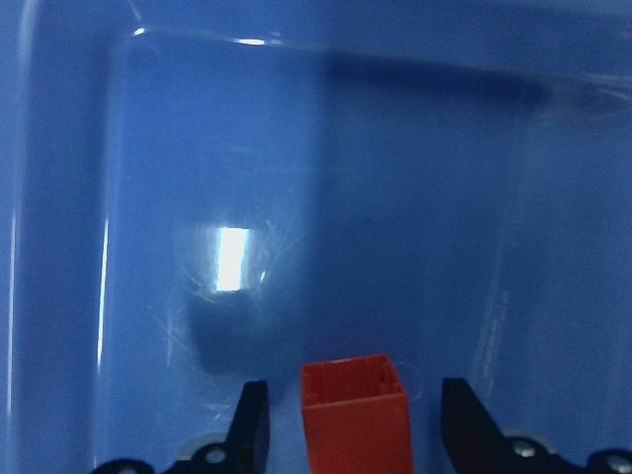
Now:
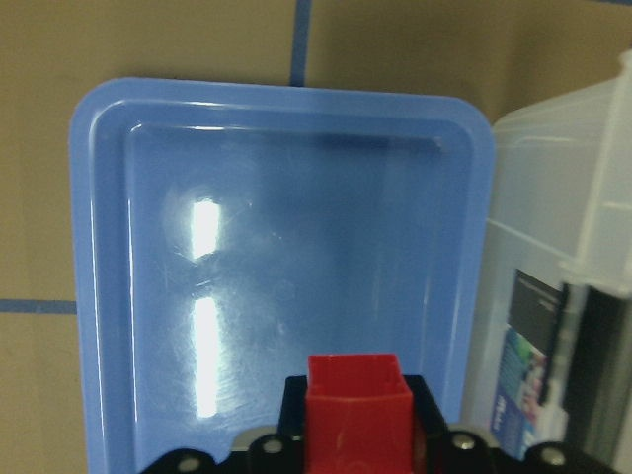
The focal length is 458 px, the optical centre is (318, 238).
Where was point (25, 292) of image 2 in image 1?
out of view
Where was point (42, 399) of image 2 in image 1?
out of view
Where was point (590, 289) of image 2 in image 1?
out of view
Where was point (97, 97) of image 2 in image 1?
out of view
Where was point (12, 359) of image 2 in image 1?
out of view
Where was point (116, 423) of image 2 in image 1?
out of view
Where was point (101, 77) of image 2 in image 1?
out of view
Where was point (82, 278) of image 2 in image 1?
out of view
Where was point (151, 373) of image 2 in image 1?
out of view
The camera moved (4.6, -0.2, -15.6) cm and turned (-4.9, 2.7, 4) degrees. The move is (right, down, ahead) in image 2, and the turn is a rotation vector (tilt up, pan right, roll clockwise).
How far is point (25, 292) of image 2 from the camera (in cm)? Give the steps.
Match in image 1: out of view, so can't triangulate
Depth by eye ≈ 30.6 cm
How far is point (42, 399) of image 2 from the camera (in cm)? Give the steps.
Match in image 1: out of view, so can't triangulate
Depth by eye ≈ 32.3 cm
